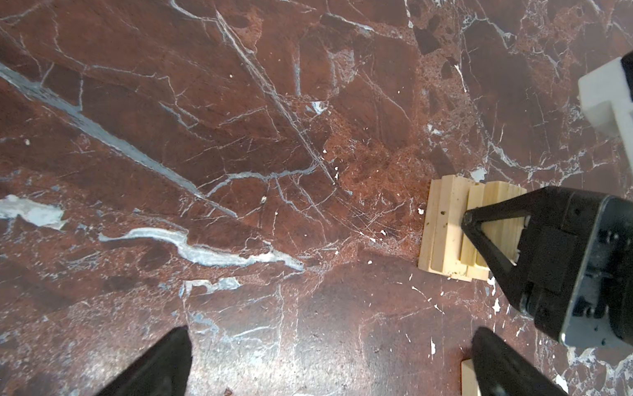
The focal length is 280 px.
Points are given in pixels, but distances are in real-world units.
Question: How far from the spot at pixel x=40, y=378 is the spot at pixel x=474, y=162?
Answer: The distance is about 348 millimeters.

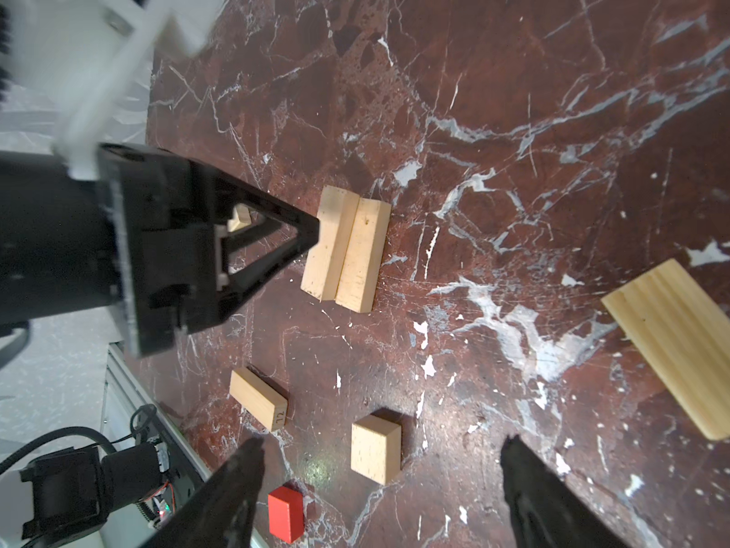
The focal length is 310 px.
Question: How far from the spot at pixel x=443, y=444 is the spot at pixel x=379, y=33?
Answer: The distance is about 277 millimeters.

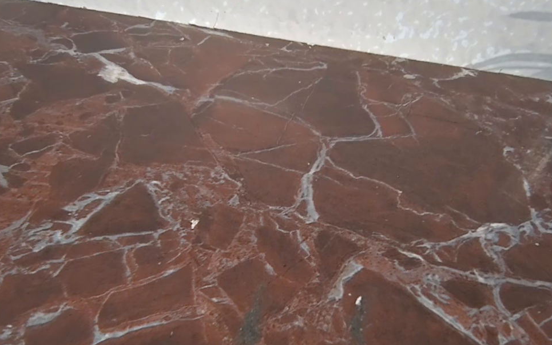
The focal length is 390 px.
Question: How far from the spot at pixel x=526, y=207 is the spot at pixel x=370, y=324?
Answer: The distance is about 159 millimeters.

